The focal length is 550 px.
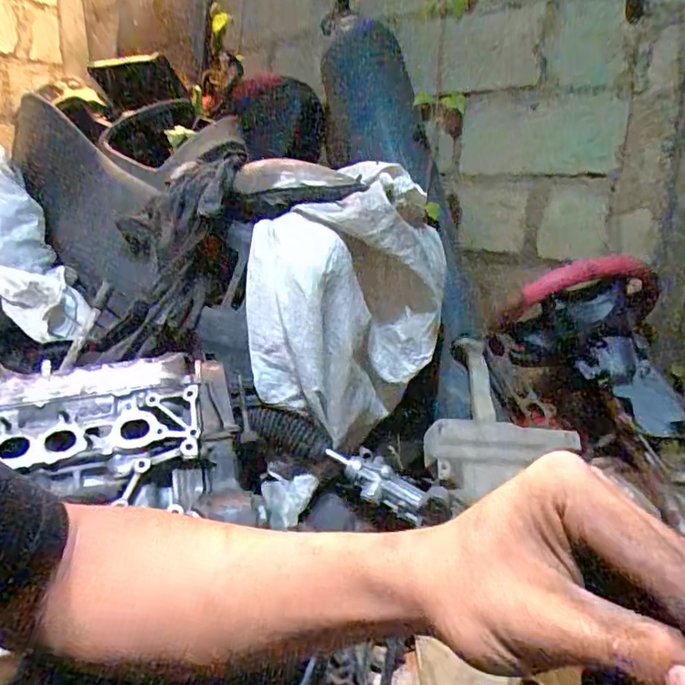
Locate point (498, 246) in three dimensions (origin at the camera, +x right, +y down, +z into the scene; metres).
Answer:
(0.362, -0.224, 1.283)

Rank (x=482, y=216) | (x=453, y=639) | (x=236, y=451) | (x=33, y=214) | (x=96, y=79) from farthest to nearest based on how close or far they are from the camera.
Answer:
(x=96, y=79), (x=33, y=214), (x=482, y=216), (x=236, y=451), (x=453, y=639)

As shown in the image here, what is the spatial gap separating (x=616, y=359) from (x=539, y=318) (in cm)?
16.9

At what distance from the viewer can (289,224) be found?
96.1 centimetres

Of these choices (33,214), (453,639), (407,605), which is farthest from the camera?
(33,214)

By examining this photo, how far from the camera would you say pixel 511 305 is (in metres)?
1.050

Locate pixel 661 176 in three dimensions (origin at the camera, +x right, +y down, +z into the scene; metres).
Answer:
(0.617, -0.320, 1.067)

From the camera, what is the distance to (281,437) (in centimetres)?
102.2

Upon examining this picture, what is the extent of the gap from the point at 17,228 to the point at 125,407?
79.4 centimetres

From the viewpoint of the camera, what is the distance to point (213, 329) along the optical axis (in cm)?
128.9

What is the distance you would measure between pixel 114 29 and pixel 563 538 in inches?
66.68

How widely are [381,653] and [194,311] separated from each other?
81.7 cm

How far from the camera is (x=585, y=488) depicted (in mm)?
192

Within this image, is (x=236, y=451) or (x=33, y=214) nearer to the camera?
(x=236, y=451)

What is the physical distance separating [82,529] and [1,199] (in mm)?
1268

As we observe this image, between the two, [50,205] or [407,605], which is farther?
[50,205]

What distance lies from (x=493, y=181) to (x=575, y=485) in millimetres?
1012

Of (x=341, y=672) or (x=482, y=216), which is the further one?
(x=482, y=216)

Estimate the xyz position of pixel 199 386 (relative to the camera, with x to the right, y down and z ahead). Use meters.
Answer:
(-0.217, 0.067, 0.840)

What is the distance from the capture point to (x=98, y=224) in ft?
4.393

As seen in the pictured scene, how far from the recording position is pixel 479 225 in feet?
3.887

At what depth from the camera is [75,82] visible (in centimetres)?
152.6

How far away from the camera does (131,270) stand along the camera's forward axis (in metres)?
1.326
